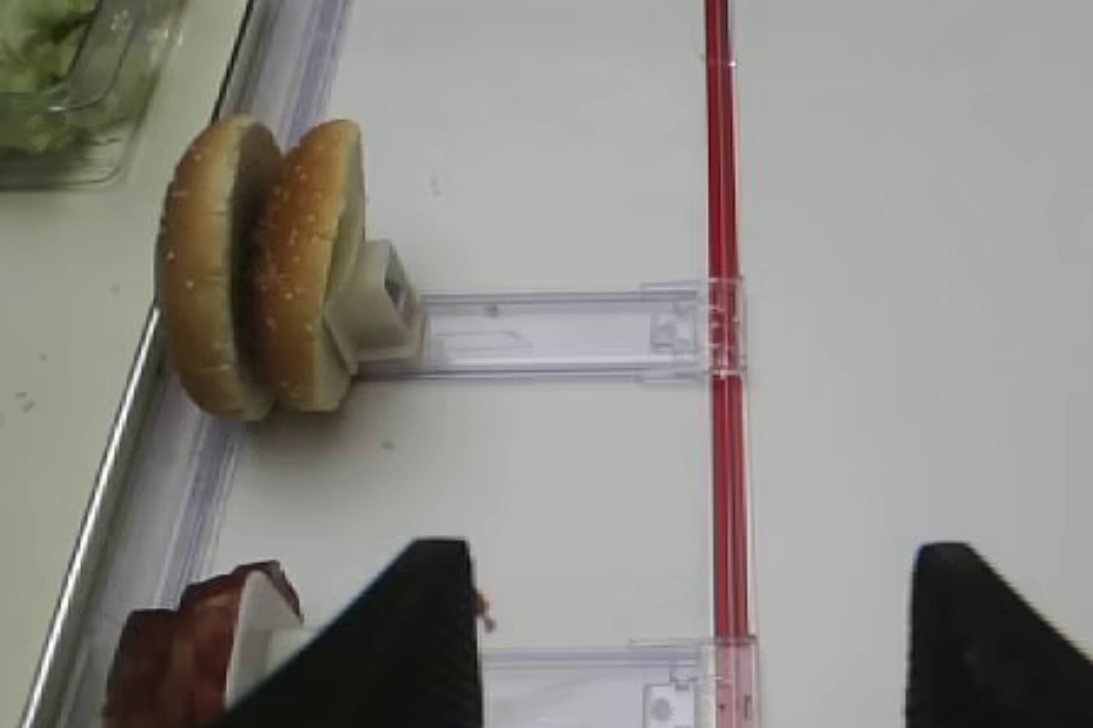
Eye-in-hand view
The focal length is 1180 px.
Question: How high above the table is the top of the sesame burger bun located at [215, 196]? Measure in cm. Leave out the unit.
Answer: 9.2

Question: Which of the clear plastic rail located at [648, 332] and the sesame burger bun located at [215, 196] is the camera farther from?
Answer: clear plastic rail

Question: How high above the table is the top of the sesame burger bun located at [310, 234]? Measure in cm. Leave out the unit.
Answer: 8.3

